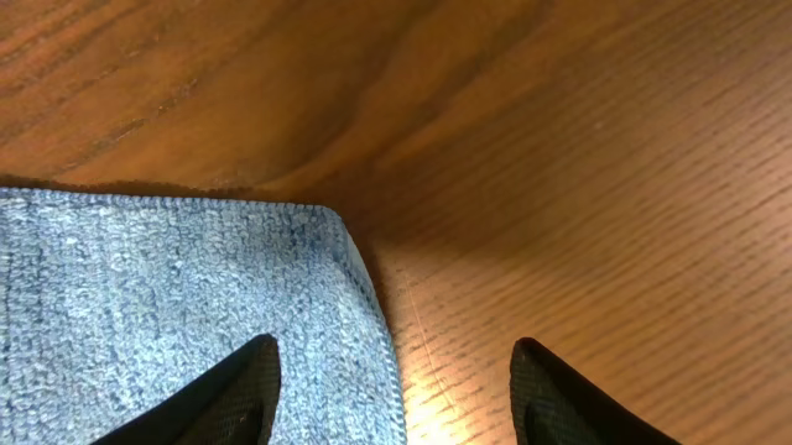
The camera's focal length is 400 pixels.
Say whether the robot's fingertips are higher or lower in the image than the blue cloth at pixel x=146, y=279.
In the image, the robot's fingertips appear lower than the blue cloth at pixel x=146, y=279.
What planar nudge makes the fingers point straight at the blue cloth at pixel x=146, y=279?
Jog 7.7 cm to the left and 0.3 cm up.
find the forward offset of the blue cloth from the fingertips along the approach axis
Approx. 3.3 cm.
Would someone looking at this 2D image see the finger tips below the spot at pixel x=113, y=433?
No.
